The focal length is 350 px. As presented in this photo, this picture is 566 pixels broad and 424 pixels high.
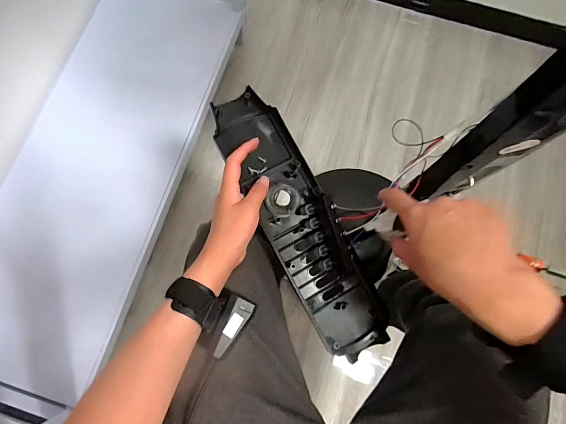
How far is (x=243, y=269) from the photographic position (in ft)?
1.410

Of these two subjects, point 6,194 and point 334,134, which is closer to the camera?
point 6,194

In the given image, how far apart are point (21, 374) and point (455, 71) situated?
1440mm

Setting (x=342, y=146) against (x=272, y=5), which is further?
(x=272, y=5)

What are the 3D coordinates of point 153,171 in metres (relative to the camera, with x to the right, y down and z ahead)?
(-0.322, -0.100, 0.856)

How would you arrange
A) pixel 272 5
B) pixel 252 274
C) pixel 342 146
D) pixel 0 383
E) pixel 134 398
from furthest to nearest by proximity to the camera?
pixel 272 5, pixel 342 146, pixel 0 383, pixel 252 274, pixel 134 398

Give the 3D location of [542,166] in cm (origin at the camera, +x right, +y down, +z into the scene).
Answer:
(76.9, -13.5, 109.9)

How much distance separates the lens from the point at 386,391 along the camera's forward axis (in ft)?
1.565

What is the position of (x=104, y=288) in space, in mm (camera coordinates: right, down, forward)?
(-409, 175, 783)

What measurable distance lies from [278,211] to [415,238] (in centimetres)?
18.7

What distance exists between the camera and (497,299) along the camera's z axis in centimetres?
26.4

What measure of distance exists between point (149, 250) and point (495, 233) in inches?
28.78

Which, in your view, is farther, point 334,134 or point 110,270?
point 334,134

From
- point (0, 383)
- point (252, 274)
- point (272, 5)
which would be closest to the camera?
point (252, 274)

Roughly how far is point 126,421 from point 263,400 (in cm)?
15.0

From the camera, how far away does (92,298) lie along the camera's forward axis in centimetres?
77.1

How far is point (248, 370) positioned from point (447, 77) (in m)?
1.139

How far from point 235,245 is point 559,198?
42.20 inches

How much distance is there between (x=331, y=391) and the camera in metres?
0.889

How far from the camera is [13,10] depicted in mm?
797

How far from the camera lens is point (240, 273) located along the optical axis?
0.428 metres

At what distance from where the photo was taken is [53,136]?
0.806m

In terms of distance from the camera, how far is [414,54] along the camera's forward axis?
1164 mm
